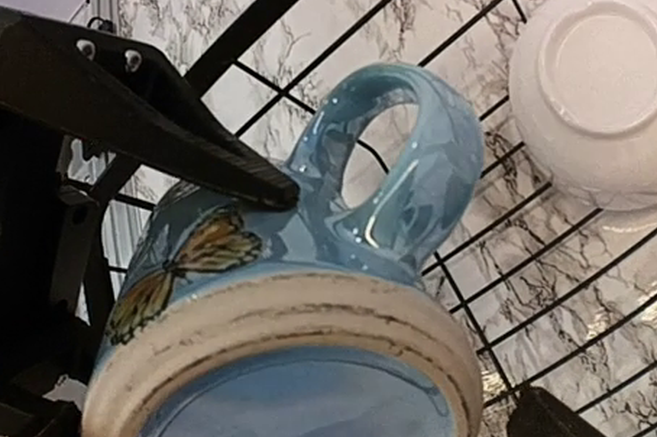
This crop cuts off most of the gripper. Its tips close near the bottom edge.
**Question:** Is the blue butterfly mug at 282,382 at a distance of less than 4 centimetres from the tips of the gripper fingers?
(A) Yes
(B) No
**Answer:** A

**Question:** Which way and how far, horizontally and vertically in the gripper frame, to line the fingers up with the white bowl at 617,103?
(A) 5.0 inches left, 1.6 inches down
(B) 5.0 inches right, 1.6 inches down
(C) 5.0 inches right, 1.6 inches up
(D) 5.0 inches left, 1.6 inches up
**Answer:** C

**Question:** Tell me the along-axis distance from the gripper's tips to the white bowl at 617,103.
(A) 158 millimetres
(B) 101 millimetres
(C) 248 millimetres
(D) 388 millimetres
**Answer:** B

